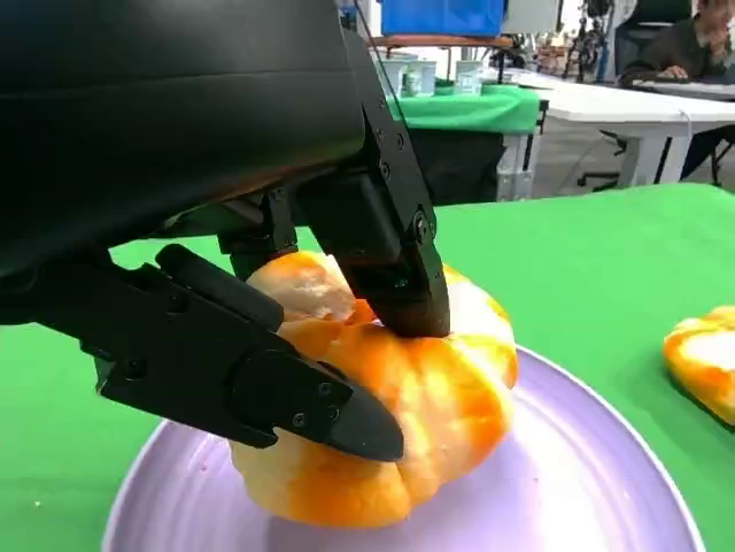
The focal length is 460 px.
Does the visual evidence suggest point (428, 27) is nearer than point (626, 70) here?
Yes

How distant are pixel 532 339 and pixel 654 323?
90 mm

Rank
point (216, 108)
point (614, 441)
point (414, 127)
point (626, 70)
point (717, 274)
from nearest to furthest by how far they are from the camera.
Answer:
point (216, 108)
point (614, 441)
point (717, 274)
point (414, 127)
point (626, 70)

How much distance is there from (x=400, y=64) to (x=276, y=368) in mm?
793

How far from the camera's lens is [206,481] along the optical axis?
17.8 centimetres

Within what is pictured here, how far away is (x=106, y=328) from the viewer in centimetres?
7.7

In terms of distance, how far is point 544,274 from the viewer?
368 mm

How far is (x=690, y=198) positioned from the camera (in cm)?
53.3

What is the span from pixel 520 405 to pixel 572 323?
4.37 inches

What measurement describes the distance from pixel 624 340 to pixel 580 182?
10.298 ft

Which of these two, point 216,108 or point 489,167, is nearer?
point 216,108

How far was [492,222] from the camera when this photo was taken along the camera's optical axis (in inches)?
18.72

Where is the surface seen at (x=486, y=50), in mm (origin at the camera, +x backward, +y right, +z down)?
(-897, 225, -456)

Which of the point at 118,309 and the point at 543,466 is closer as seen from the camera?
the point at 118,309

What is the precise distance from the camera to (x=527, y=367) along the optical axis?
222mm

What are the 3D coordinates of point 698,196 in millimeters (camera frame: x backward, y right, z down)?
(-541, 393, -99)

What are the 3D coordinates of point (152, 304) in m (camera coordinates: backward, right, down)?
(-0.080, -0.039, 0.005)

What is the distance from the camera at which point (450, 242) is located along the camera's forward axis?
430 mm

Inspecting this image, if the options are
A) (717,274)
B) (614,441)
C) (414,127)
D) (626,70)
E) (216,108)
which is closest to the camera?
(216,108)

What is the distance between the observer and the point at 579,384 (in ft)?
0.671

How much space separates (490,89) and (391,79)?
20.3 cm

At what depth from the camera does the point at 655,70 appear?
7.771 ft

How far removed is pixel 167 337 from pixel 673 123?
113.6 cm
